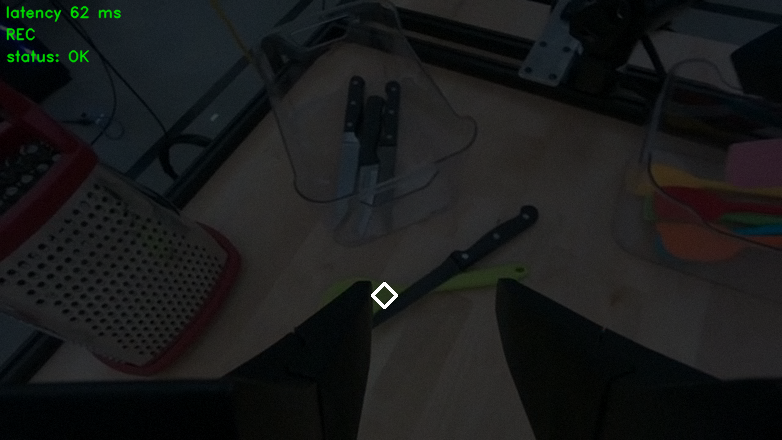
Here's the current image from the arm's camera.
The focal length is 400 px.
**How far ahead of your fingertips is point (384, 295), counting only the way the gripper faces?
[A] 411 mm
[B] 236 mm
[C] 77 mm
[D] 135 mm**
[B]

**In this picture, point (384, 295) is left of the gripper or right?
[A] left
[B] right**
[A]

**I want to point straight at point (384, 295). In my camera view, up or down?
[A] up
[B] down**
[B]

